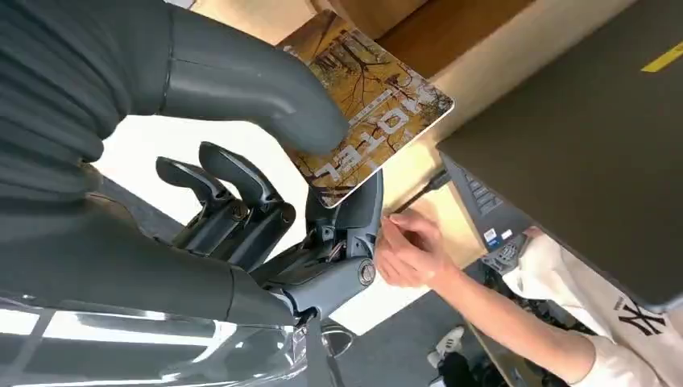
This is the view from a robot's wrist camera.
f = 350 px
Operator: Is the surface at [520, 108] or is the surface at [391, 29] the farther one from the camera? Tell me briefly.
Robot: My answer is the surface at [520, 108].
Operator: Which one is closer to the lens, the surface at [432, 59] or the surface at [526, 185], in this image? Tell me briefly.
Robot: Going with the surface at [432, 59].
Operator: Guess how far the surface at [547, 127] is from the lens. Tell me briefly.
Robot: Its depth is about 0.286 metres.
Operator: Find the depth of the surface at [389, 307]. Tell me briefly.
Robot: About 0.548 metres from the camera.
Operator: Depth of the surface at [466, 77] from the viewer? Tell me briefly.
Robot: I'd say 0.337 metres.
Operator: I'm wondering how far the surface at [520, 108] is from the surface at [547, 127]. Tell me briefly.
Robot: 0.052 metres
